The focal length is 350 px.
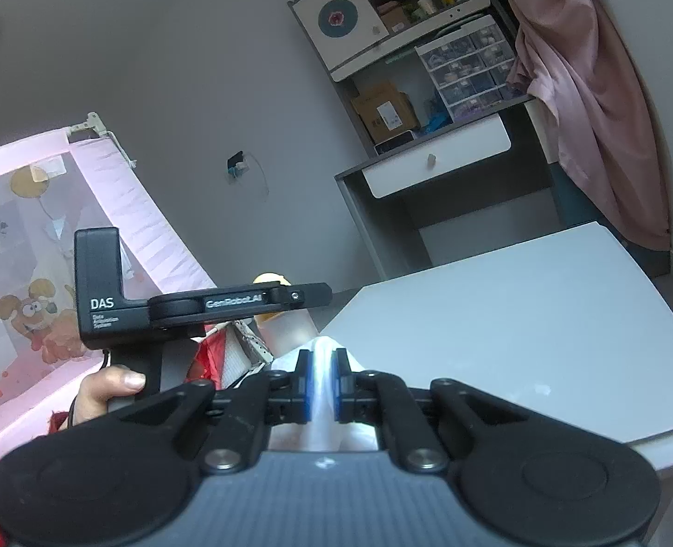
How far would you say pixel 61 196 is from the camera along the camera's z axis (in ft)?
1.962

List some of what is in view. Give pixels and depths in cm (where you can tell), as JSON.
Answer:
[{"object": "pink playpen wall", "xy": [27, 253], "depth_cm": 50.0}, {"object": "gold cap", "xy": [272, 278]}, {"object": "white cloth", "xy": [324, 385]}]

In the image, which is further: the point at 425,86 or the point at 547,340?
the point at 425,86

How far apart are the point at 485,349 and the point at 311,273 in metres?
2.011

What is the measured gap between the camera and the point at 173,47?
1.966 meters

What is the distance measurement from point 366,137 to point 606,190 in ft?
3.599

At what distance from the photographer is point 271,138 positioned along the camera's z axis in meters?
1.967

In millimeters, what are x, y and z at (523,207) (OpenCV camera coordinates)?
(879, -312, 1437)

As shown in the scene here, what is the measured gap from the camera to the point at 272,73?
1770mm

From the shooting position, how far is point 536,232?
144.3 centimetres

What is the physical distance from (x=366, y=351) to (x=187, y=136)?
96.97 inches

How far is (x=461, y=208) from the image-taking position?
1595mm

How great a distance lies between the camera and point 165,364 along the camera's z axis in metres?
0.209

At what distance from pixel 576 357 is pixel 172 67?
2.821m

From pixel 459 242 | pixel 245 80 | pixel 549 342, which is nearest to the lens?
pixel 549 342

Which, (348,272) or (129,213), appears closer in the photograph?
(129,213)

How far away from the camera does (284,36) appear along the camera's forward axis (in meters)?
1.629

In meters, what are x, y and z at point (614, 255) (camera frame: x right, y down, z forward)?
(0.299, -0.020, 0.282)
